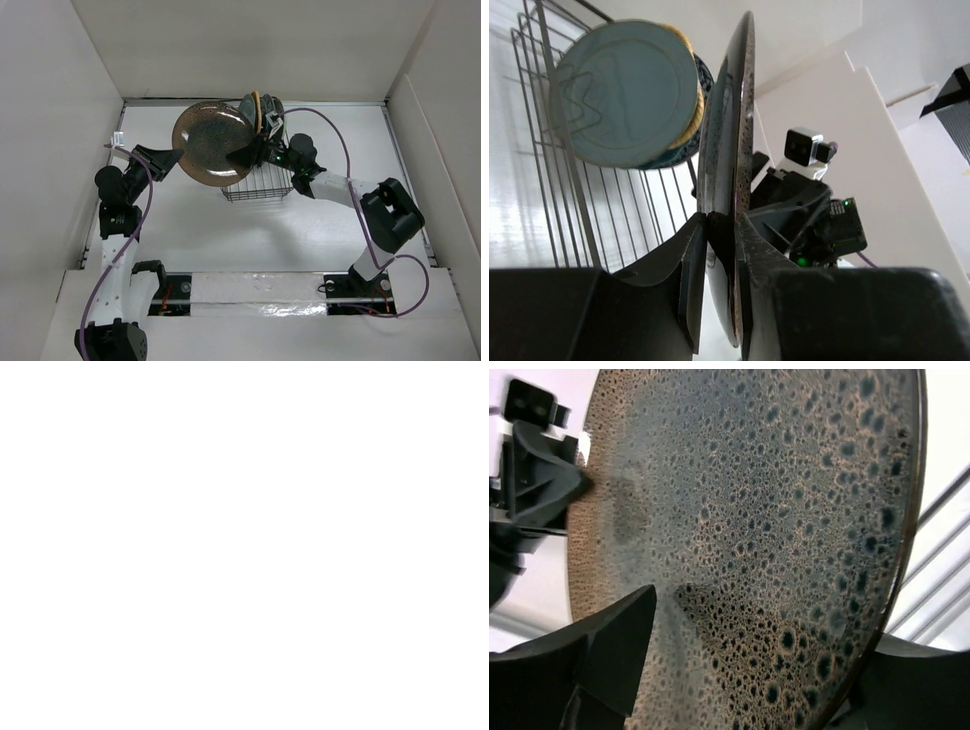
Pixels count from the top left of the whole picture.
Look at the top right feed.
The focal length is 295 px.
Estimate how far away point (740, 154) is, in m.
0.132
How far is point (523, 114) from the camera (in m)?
0.397
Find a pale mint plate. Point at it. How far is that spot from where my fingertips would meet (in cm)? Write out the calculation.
Where the fingertips would meet: at (720, 216), depth ≈ 14.9 cm
Pale mint plate: at (624, 90), depth ≈ 41.8 cm
Ahead = object depth - fingertip depth = 41.8 - 14.9 = 26.9 cm
Right of the fingertips ≈ -14.7 cm
Down from the fingertips ≈ -15.1 cm
Total distance = sqrt(ahead^2 + right^2 + down^2) = sqrt(26.9^2 + (-14.7)^2 + (-15.1)^2) = 34.2 cm
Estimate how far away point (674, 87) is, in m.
0.415
